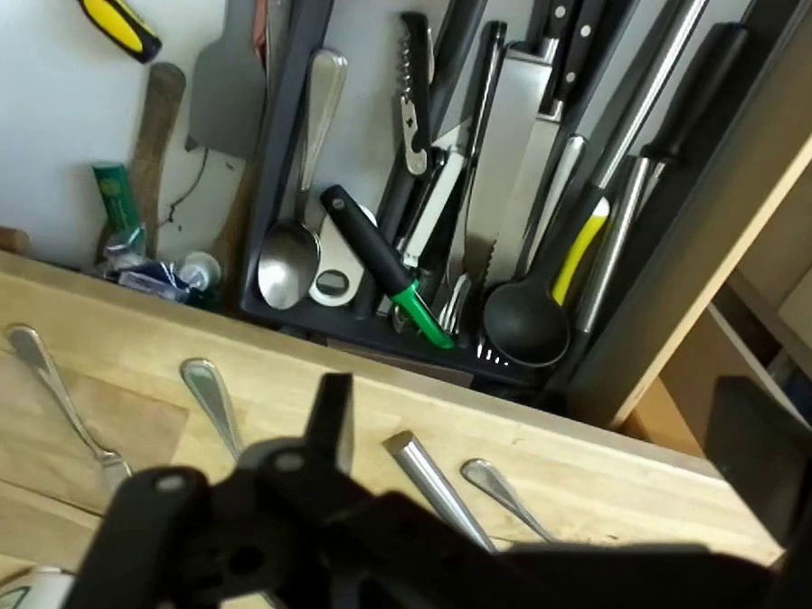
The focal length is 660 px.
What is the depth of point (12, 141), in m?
0.55
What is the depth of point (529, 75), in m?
0.51
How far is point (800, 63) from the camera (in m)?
0.49
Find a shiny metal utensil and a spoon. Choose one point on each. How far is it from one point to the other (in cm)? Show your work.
Shiny metal utensil: pixel (25, 340), depth ≈ 42.1 cm
Spoon: pixel (291, 247), depth ≈ 57.9 cm
Gap across the image ≈ 16.2 cm
Depth gap = 57.9 - 42.1 = 15.8 cm
Distance = sqrt(gap across the image^2 + depth gap^2) = sqrt(16.2^2 + 15.8^2) = 22.6 cm
